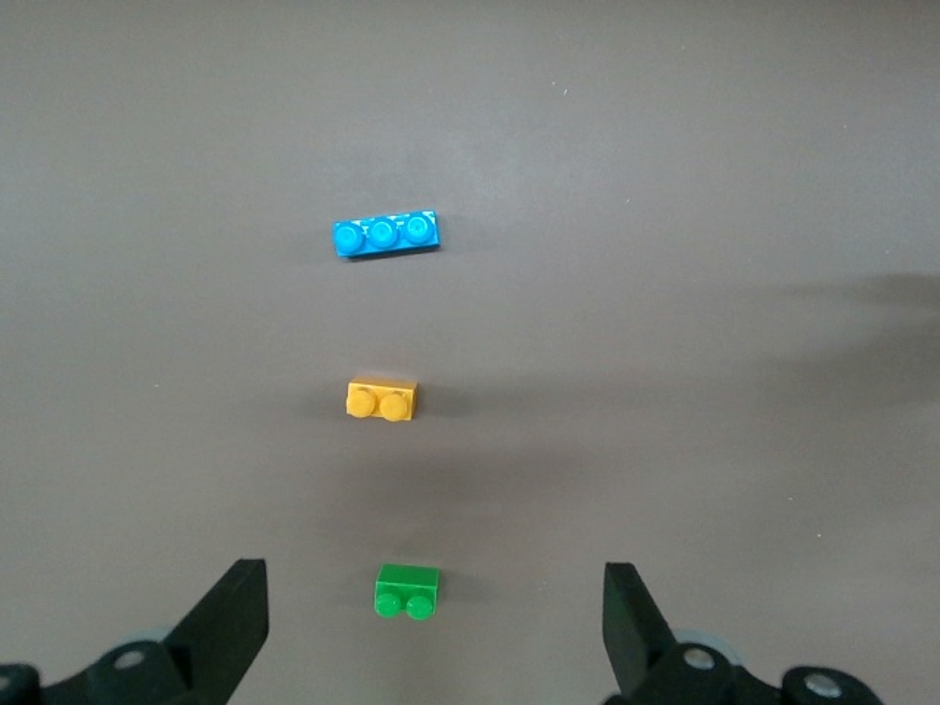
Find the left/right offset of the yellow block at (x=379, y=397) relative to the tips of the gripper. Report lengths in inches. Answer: left by 3.2 inches
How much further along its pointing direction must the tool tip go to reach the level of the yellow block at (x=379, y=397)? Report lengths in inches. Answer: approximately 15.0 inches
